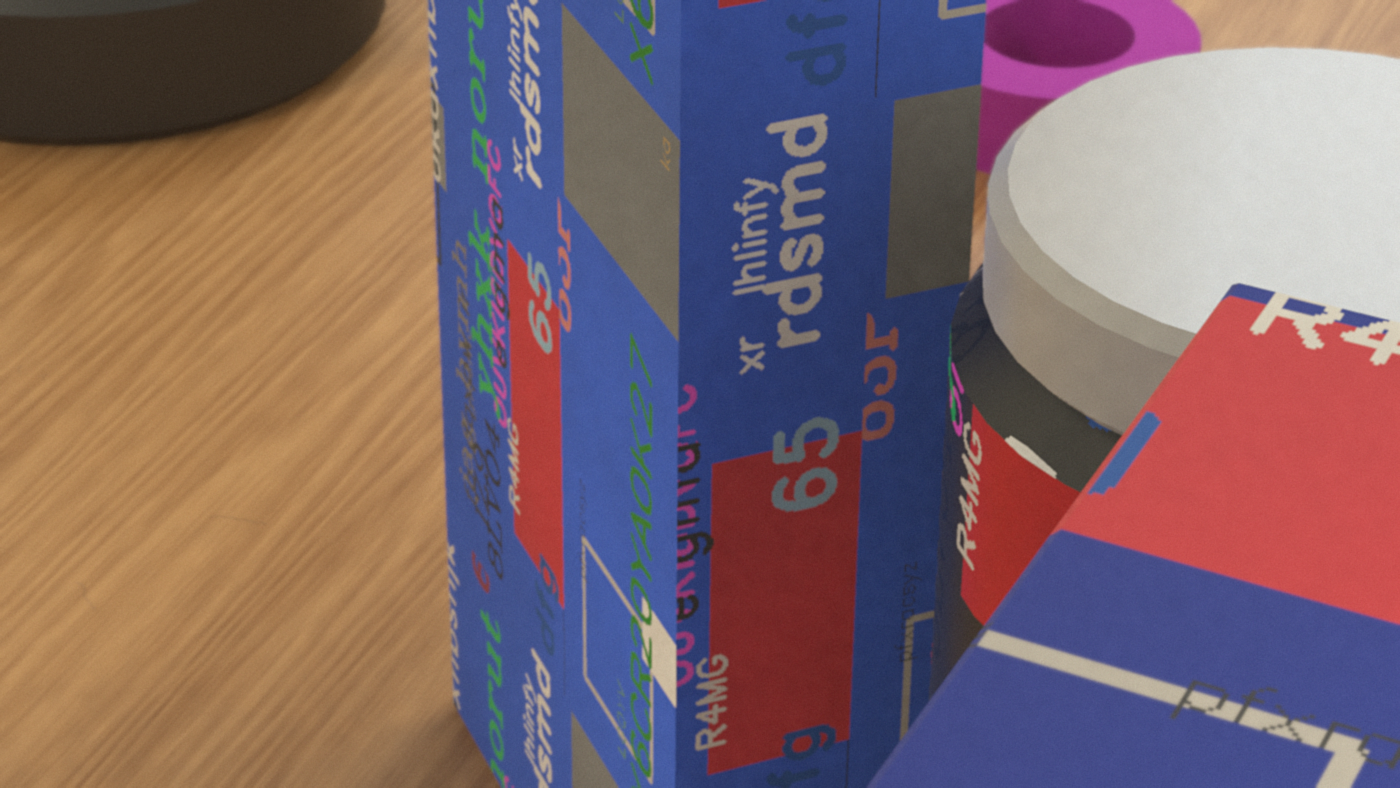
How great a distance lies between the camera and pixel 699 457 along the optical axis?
407 mm

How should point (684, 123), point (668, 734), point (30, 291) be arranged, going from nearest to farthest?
point (684, 123) < point (668, 734) < point (30, 291)

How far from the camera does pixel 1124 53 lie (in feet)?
2.30

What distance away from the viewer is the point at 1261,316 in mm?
257

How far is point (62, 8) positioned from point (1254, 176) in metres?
0.36

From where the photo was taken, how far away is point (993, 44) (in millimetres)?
705

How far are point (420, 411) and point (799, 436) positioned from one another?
0.20m

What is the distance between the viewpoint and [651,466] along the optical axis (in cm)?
41.5

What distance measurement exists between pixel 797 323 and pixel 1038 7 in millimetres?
318

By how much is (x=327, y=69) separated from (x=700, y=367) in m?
0.32

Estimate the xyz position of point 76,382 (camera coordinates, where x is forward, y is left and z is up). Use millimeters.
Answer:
(611, 112, 2)

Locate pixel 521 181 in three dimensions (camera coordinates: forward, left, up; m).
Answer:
(0.442, 0.023, 0.028)

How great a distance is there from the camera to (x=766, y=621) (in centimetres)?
42.4

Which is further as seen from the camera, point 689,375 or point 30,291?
point 30,291

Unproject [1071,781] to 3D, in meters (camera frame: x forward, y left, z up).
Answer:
(0.210, -0.023, -0.024)

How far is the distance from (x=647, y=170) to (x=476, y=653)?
0.450ft

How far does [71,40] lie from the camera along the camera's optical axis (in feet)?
2.19

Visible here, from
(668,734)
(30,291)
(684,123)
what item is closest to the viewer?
(684,123)

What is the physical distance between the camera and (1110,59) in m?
0.70

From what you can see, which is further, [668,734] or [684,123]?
[668,734]

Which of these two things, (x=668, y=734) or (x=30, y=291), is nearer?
(x=668, y=734)

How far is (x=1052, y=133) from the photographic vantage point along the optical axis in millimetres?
370

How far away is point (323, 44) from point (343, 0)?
0.01 m
